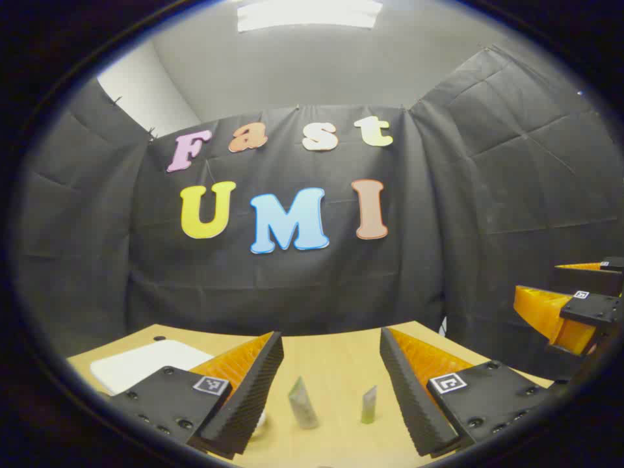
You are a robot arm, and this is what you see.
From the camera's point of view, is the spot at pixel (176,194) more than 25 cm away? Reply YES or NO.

YES

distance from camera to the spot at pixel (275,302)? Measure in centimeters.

Depth: 55.1 cm.

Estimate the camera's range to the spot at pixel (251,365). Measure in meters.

The depth is 0.080 m.

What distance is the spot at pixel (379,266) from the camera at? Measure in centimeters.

Roughly 55.5 cm from the viewpoint.

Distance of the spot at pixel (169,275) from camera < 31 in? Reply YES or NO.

YES

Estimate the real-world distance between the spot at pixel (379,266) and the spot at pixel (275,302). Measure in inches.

Approximately 12.5 in.

